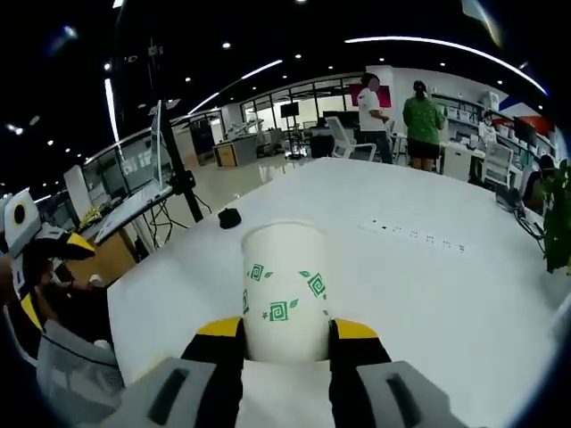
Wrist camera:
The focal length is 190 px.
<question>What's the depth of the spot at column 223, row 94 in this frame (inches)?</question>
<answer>184 inches</answer>
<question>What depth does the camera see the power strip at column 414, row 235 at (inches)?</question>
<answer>14 inches</answer>
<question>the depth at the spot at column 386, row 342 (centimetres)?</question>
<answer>19 centimetres</answer>
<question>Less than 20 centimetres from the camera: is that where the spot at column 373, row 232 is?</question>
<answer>no</answer>
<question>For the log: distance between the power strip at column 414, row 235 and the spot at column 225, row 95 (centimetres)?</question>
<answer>659 centimetres</answer>
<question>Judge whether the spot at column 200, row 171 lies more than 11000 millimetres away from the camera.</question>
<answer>no</answer>
